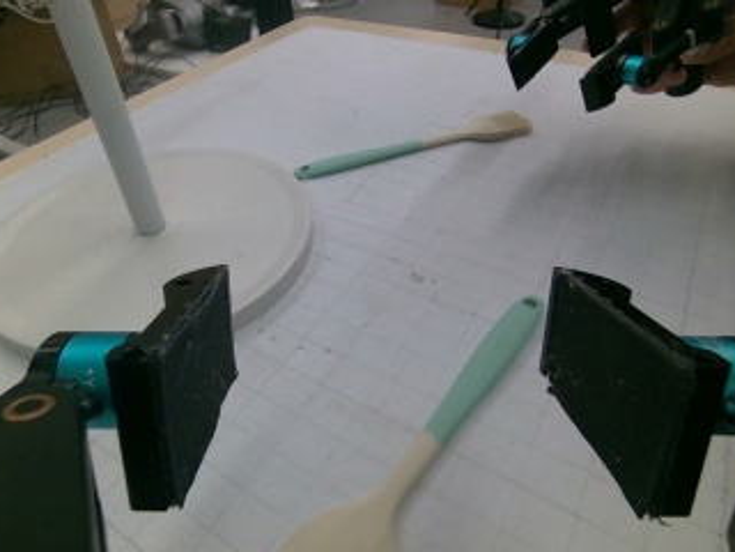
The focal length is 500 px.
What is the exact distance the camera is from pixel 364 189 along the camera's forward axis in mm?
363

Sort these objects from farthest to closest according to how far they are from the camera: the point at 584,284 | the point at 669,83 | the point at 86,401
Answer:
the point at 669,83 > the point at 584,284 > the point at 86,401

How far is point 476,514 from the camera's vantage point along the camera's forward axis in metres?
0.20

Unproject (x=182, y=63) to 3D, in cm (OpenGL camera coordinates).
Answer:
(-84.5, 97.0, -221.0)

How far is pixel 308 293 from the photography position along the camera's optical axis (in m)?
0.28

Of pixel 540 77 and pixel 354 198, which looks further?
pixel 540 77

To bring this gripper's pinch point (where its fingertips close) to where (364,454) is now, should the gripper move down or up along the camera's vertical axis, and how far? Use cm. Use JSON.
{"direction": "down", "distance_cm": 7.0}

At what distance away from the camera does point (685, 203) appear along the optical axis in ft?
1.15

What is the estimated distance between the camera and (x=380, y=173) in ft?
1.24

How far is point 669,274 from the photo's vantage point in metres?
0.30

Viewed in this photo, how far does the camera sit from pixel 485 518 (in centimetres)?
19.3

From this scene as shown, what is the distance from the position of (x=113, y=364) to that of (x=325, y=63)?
55.0 centimetres

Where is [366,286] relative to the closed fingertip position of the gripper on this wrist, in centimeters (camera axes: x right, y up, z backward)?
(-0.5, 0.0, -17.5)

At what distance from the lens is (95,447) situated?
21.1cm

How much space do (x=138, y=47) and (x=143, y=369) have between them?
2712 millimetres

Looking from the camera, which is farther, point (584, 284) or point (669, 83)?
point (669, 83)

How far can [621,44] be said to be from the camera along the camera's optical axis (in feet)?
0.97

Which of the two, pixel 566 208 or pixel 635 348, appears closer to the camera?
pixel 635 348

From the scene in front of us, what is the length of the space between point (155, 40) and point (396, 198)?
2415 millimetres

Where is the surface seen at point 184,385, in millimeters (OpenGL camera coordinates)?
(-29, -17, -76)

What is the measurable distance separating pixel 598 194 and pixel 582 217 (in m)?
0.03

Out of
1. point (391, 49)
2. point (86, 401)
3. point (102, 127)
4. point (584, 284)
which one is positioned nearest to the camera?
point (86, 401)

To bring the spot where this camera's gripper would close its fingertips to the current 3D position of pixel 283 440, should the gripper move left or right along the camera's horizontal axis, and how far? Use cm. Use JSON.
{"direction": "left", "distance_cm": 4.1}

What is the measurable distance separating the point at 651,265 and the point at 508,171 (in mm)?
124

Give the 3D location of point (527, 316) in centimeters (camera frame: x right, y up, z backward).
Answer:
(8.4, -2.1, -26.7)

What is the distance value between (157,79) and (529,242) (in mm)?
2286

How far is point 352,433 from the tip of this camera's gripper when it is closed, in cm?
12.4
